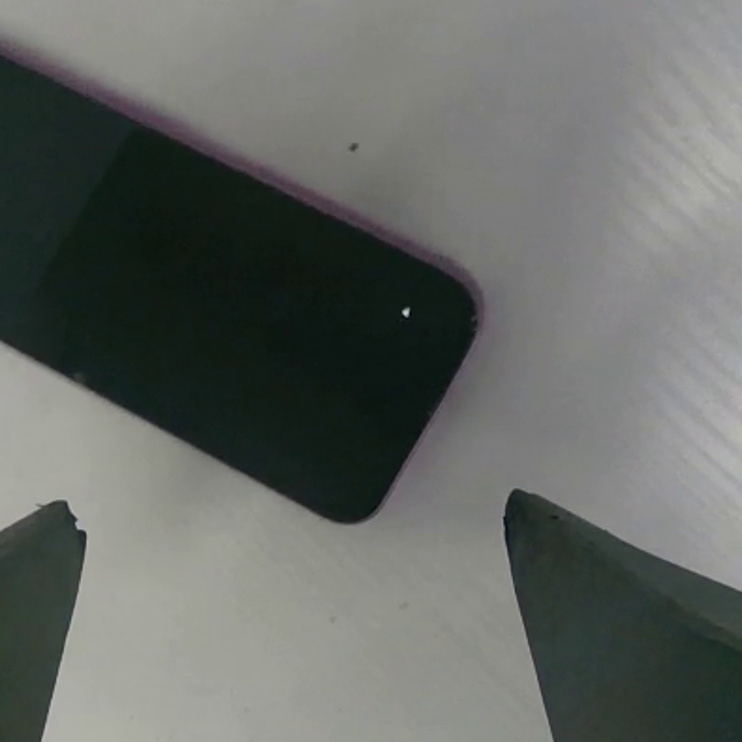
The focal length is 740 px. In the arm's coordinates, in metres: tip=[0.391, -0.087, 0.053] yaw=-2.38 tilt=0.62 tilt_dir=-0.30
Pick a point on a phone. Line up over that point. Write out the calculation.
Phone: at (293, 346)
Going straight down, the gripper lands at: (342, 446)
Error right in the image ≈ -0.012 m
Error up in the image ≈ 0.025 m
Image right, in the arm's axes = (cos(yaw), sin(yaw)) = (cos(-2.38), sin(-2.38)) = (-0.724, -0.690)
Image up, in the arm's axes = (-sin(yaw), cos(yaw)) = (0.690, -0.724)
Move = error right × image right + error up × image up = -0.012 × (-0.724, -0.690) + 0.025 × (0.690, -0.724) = (0.026, -0.010) m
New position = tip + move = (0.391, -0.087) + (0.026, -0.010) = (0.417, -0.097) m
Length of the move = √(0.026² + (-0.010)²) = 0.028 m
Lined up to begin with (within 0.02 m)? 0.028 ≥ 0.02, so no
